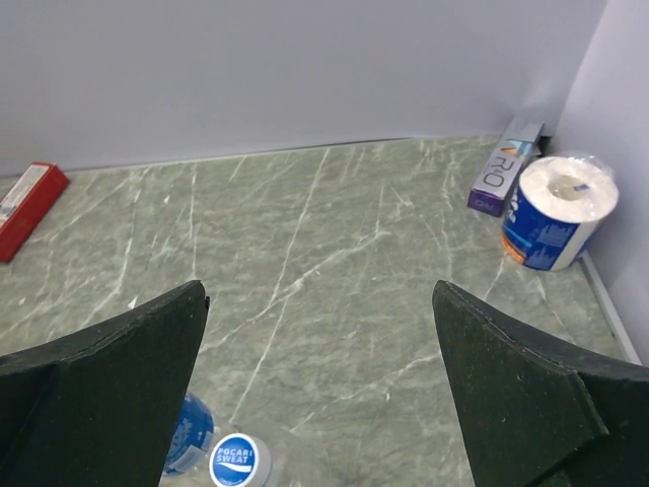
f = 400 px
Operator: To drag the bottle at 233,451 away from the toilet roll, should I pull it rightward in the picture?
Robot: No.
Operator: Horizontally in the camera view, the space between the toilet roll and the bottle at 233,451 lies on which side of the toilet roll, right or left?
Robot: Left.
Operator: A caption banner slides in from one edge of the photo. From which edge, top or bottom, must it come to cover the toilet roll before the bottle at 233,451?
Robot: Top.
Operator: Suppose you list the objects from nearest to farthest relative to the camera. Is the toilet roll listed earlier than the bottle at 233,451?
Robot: No.
